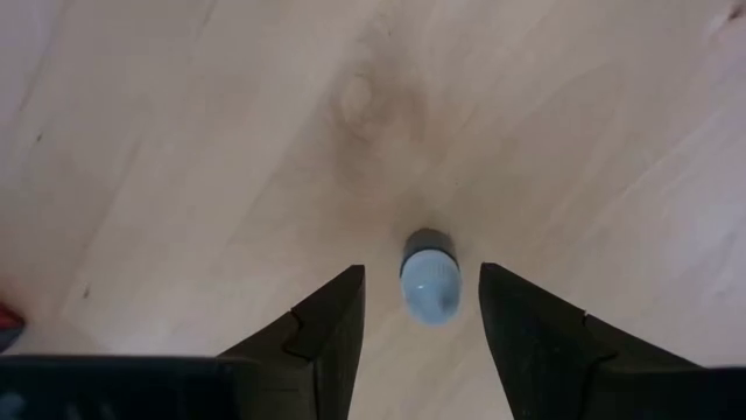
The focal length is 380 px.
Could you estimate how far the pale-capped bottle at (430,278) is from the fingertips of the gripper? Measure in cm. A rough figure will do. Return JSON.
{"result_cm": 1}
